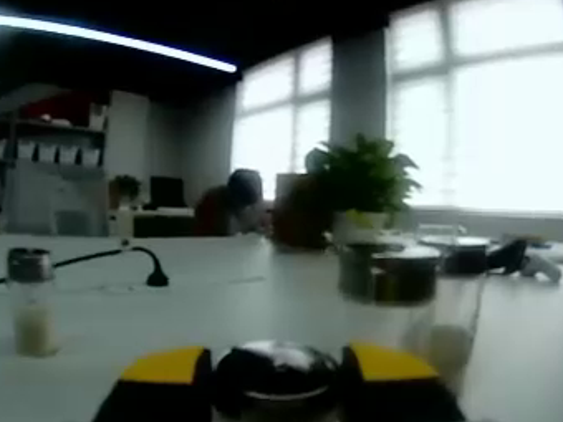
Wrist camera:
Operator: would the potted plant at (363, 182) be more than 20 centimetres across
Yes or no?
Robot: Yes
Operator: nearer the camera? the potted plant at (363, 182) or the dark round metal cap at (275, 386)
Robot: The dark round metal cap
